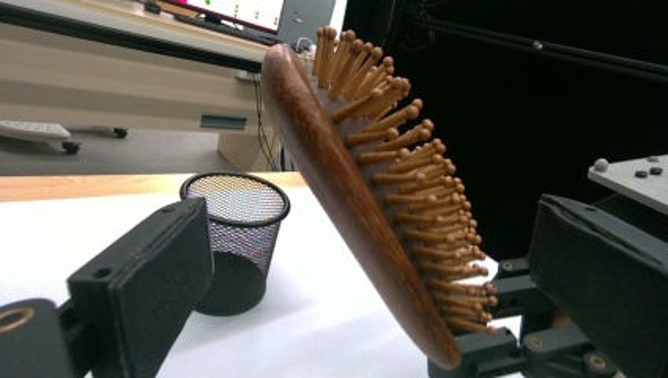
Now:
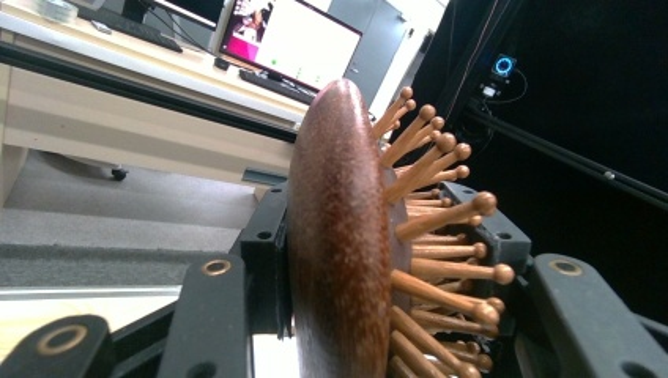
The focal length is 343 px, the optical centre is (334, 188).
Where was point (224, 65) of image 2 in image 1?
[155, 8]
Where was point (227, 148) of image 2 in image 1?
[178, 95]
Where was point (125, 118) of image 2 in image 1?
[60, 74]
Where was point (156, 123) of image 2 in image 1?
[96, 75]
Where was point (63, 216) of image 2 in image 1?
hidden
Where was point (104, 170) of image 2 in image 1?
[53, 145]
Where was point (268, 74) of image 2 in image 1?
[205, 17]
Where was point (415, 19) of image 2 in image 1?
out of view
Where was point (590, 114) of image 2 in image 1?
out of view
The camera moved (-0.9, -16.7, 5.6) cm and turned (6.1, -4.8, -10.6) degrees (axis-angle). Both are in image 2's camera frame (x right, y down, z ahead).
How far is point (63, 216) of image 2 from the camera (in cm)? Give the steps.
In image 1: hidden, so can't triangulate
Depth by eye ≈ 135.2 cm
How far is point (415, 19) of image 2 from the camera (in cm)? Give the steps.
In image 1: out of view, so can't triangulate
Depth by eye ≈ 494.7 cm
